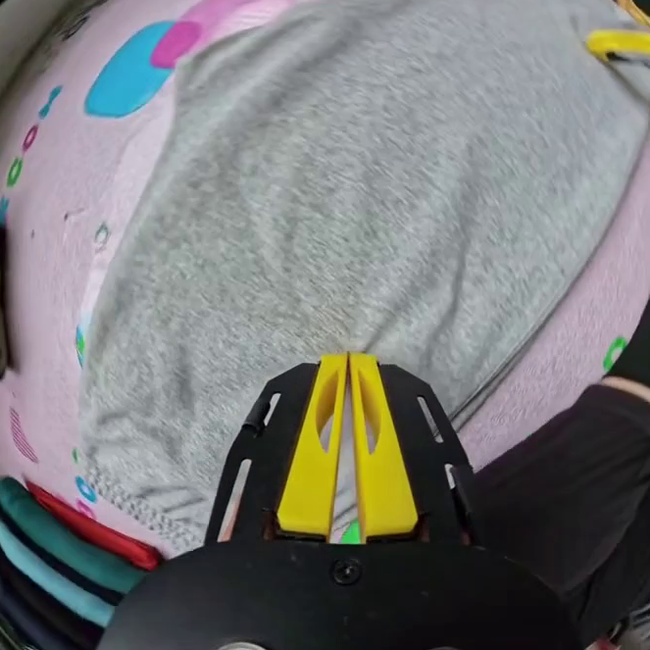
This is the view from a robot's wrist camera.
Please tell me the depth of the point at [317, 118] as seen from the camera.
A. 18.4 centimetres
B. 9.4 centimetres
C. 35.9 centimetres
D. 69.9 centimetres
Answer:
A
the depth at the point at [515, 175]?
A. 9.1 centimetres
B. 18.3 centimetres
C. 4.5 centimetres
Answer:
B
Which sits further from the lens, the point at [308, 141] or the point at [131, 355]?
A. the point at [131, 355]
B. the point at [308, 141]
Answer:
A
Estimate depth: the point at [169, 279].
A. 34.0 centimetres
B. 21.0 centimetres
Answer:
B
What's the length of the vector from the point at [335, 250] to the point at [515, 175]?
A. 6.5 centimetres
B. 17.0 centimetres
C. 10.5 centimetres
D. 4.0 centimetres
Answer:
B
What's the straight distance from the point at [169, 279] over to the point at [456, 170]?
A. 24.5 centimetres
B. 11.7 centimetres
C. 51.1 centimetres
Answer:
A
